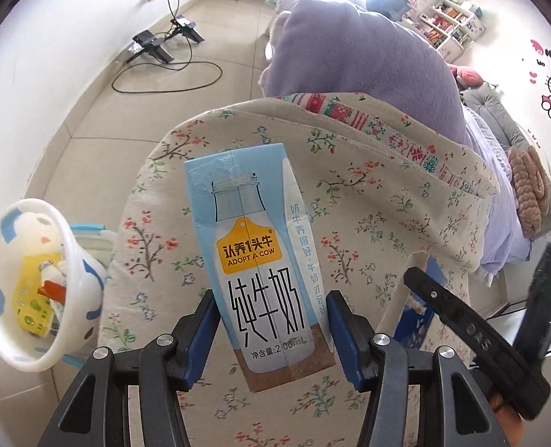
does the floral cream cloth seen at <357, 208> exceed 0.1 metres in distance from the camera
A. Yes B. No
A
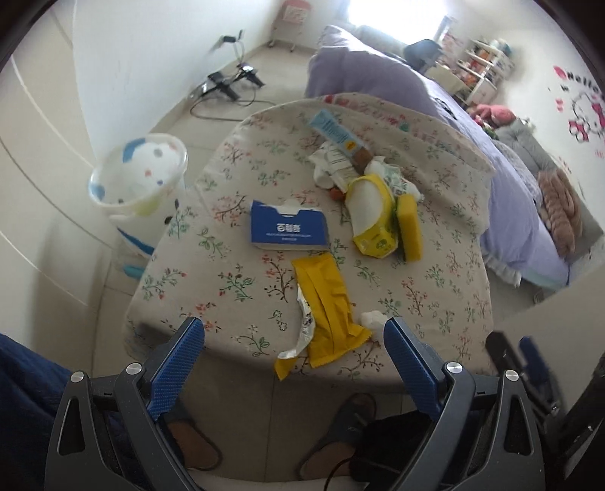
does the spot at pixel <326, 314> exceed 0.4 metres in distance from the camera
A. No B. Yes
A
